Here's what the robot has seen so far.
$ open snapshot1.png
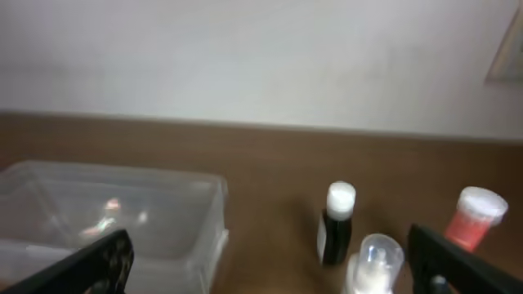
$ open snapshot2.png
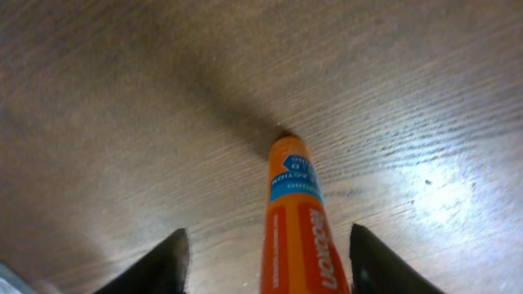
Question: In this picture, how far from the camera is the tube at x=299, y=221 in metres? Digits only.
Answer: 0.094

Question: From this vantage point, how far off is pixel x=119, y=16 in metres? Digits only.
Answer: 0.154

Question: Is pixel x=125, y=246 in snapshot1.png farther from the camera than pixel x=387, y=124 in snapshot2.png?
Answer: No.

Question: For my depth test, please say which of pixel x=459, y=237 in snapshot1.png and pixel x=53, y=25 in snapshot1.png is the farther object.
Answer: pixel x=53, y=25 in snapshot1.png

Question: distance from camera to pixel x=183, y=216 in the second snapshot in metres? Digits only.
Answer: 0.204

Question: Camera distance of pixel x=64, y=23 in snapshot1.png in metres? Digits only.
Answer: 0.631

